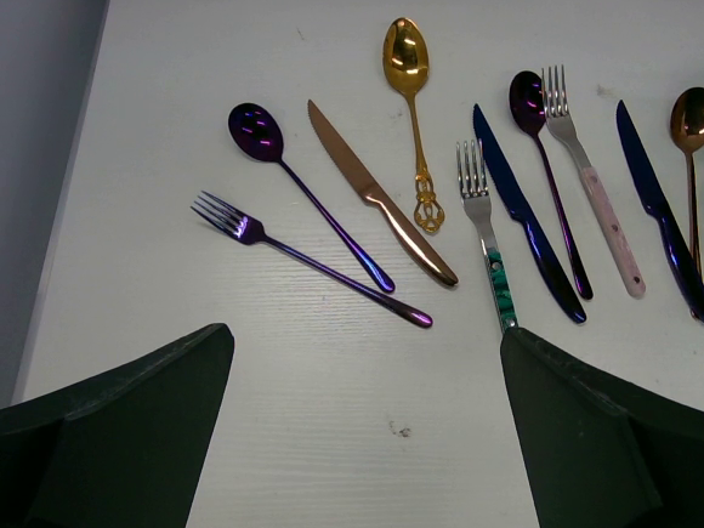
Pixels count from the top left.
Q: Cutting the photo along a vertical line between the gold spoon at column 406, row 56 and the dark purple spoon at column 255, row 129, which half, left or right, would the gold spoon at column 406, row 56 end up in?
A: right
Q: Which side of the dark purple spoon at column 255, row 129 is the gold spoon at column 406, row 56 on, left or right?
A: right
